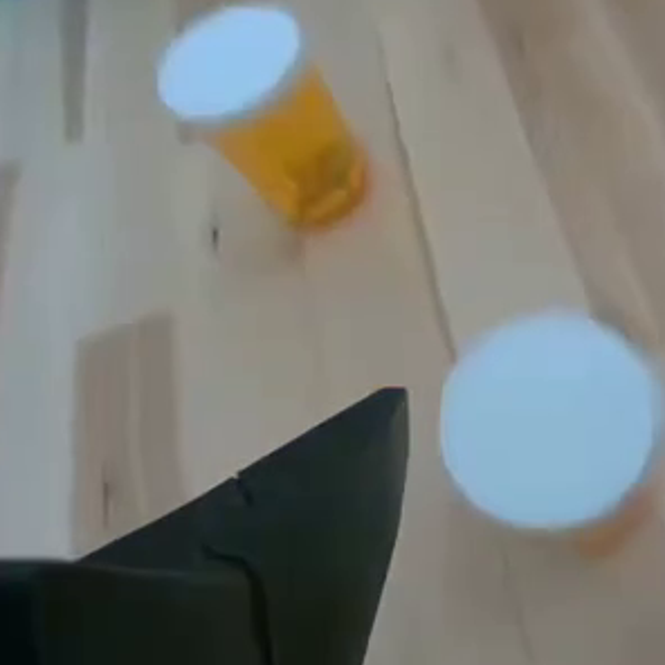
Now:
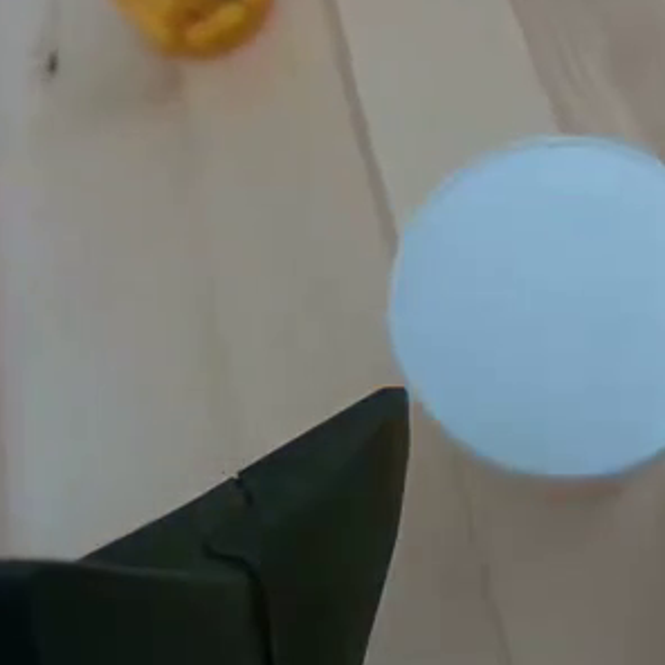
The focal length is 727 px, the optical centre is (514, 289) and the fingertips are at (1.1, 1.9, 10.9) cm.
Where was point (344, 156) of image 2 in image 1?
[419, 298]
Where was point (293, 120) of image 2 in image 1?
[382, 273]
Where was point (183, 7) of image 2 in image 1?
[304, 193]
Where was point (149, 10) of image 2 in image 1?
[281, 195]
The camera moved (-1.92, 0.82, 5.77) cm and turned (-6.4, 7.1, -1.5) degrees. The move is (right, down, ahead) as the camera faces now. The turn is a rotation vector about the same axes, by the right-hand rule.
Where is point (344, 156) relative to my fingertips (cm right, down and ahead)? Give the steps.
Match in image 1: (419, 298)
Lens distortion: small
Without the rotation = (419, 298) rotated by (6.4, -7.1, 1.5) degrees = (325, 212)
Disparity in y = 212 - 156 = 56 px
Pixels from centre = 212 - 289 = -77 px
Depth = (focal length * move down - pixels from centre * move ahead) / disparity = (727 * 0.82 - (-77) * 5.77) / 56 = (596.14 - (-444.29)) / 56 = 1040.43 / 56 = 18.6 cm
Right of the camera = (x - centre x) * depth / focal length = (344 - 514) * 18.6 / 727 = -4.3 cm
Down from the camera = (y - centre y) * depth / focal length = (156 - 289) * 18.6 / 727 = -3.4 cm
From the fingertips = (right, down, depth) - fingertips = (-4.3, -3.4, 18.6) - (1.1, 1.9, 10.9) = (-5.4, -5.3, 7.7) cm
Would the fingertips close on that exact spot? no
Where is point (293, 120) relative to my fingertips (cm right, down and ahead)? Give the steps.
Match in image 1: (382, 273)
Lens distortion: small
Without the rotation = (382, 273) rotated by (6.4, -7.1, 1.5) degrees = (286, 185)
Disparity in y = 185 - 120 = 65 px
Pixels from centre = 185 - 289 = -104 px
Depth = (focal length * move down - pixels from centre * move ahead) / disparity = (727 * 0.82 - (-104) * 5.77) / 65 = (596.14 - (-600.08)) / 65 = 1196.22 / 65 = 18.4 cm
Right of the camera = (x - centre x) * depth / focal length = (293 - 514) * 18.4 / 727 = -5.6 cm
Down from the camera = (y - centre y) * depth / focal length = (120 - 289) * 18.4 / 727 = -4.3 cm
From the fingertips = (right, down, depth) - fingertips = (-5.6, -4.3, 18.4) - (1.1, 1.9, 10.9) = (-6.7, -6.2, 7.5) cm
Would the fingertips close on that exact spot? no
